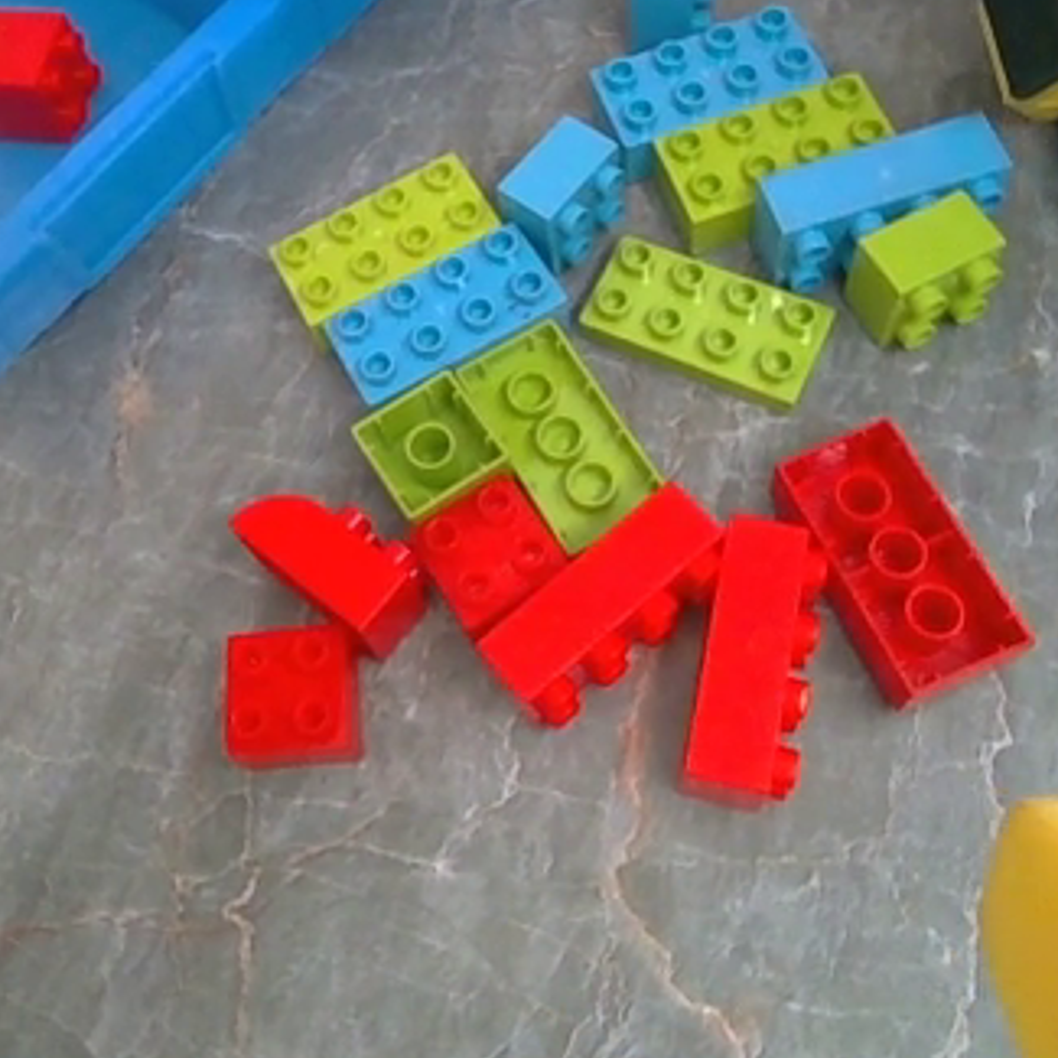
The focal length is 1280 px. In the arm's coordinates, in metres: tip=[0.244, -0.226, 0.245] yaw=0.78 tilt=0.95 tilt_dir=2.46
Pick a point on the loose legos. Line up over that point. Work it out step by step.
Loose legos: pixel (574, 444)
Going straight down, the gripper lands at: (552, 994)
Gap right in the image ~ 0.016 m
Gap up in the image ~ 0.136 m
Image right, in the arm's axes = (cos(yaw), sin(yaw)) = (cos(0.78), sin(0.78)) = (0.711, 0.703)
Image up, in the arm's axes = (-sin(yaw), cos(yaw)) = (-0.703, 0.711)
Move = gap right * image right + gap up * image up = 0.016 * (0.711, 0.703) + 0.136 * (-0.703, 0.711) = (-0.084, 0.108) m
Goal = tip + move = (0.244, -0.226) + (-0.084, 0.108) = (0.160, -0.118) m
Length of the move = sqrt((-0.084)**2 + 0.108**2) = 0.137 m
Lined up before moving (within 0.02 m)? 0.137 >= 0.02, so no
